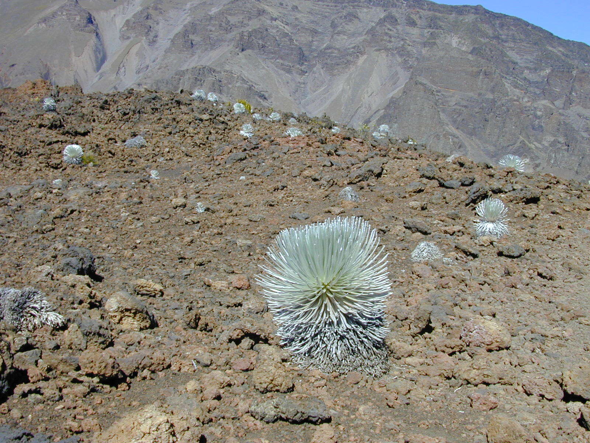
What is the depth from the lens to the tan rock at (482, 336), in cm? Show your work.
Edge pixels: (461, 329), (511, 342)
Physical span across the view ≈ 32.8 cm
Apparent span = sqrt((511 - 461)^2 + (342 - 329)^2) = 52 px
Focal length ≈ 460 px
Depth = focal length * physical span / apparent span = 460 * 32.8 / 52 = 290.2 cm
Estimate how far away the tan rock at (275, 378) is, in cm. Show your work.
Edge pixels: (251, 377), (292, 377)
Physical span across the view ≈ 21.6 cm
Apparent span = 292 - 251 = 41 px
Depth = focal length * physical span / apparent span = 460 * 21.6 / 41 = 242.3 cm
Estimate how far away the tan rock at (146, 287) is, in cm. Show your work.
Edge pixels: (133, 285), (163, 289)
Physical span across the view ≈ 22.4 cm
Apparent span = sqrt((163 - 133)^2 + (289 - 285)^2) = 30 px
Depth = focal length * physical span / apparent span = 460 * 22.4 / 30 = 343.5 cm
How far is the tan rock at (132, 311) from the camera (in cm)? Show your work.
Edge pixels: (110, 296), (152, 326)
Physical span across the view ≈ 31.8 cm
Apparent span = sqrt((152 - 110)^2 + (326 - 296)^2) = 52 px
Depth = focal length * physical span / apparent span = 460 * 31.8 / 52 = 281.3 cm
